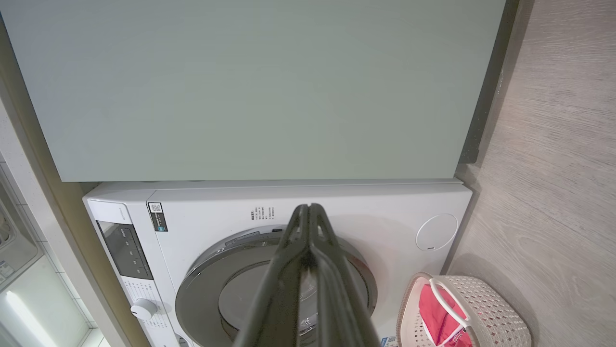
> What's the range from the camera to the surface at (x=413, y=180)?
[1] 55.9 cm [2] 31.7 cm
[1]
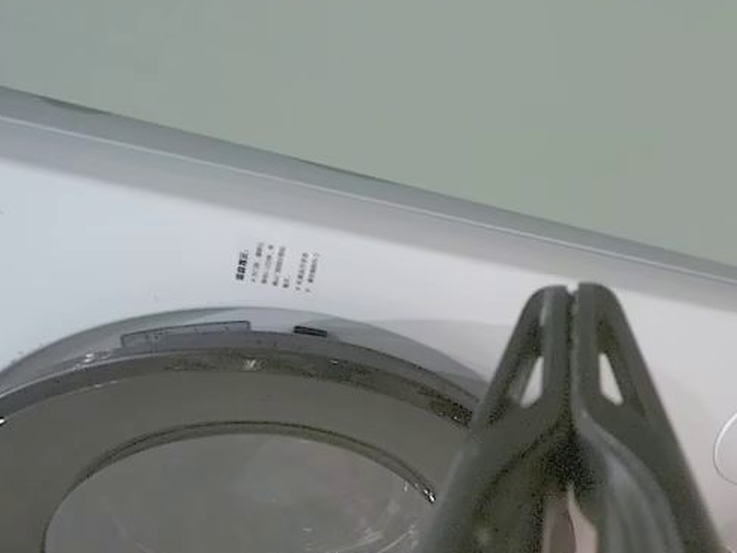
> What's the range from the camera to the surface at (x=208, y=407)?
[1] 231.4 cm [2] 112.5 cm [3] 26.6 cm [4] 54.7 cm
[4]
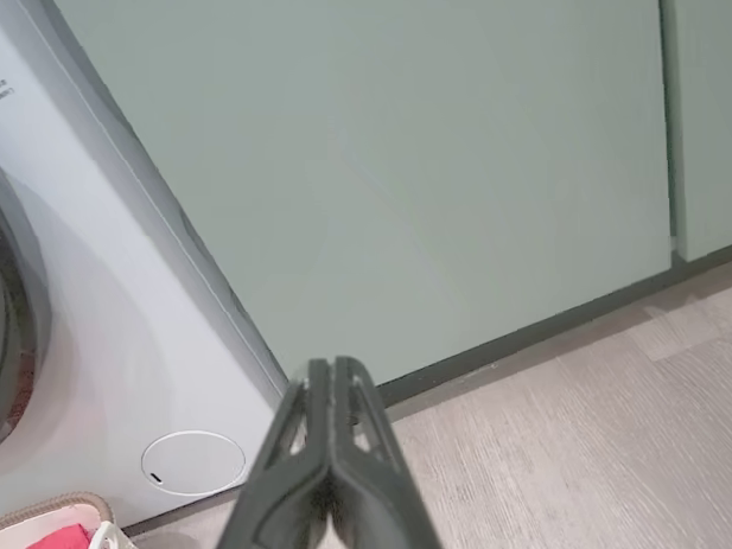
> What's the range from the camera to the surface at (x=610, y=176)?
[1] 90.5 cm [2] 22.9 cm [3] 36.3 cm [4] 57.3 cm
[4]
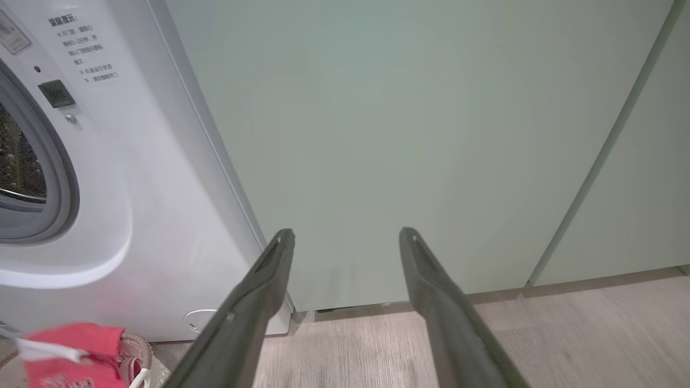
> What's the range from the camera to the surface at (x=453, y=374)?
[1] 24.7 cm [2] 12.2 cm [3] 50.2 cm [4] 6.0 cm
[4]
